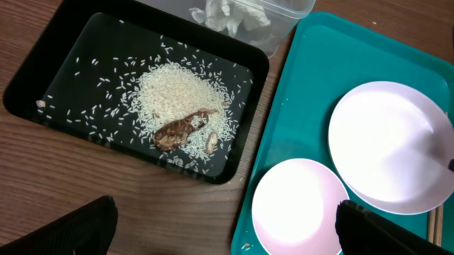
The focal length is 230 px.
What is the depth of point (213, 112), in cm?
31.2
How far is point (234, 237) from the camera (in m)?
0.28
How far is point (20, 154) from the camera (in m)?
0.27
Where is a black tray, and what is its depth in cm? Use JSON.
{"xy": [87, 35], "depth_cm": 31.2}
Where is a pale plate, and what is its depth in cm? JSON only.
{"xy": [391, 134], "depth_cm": 34.5}
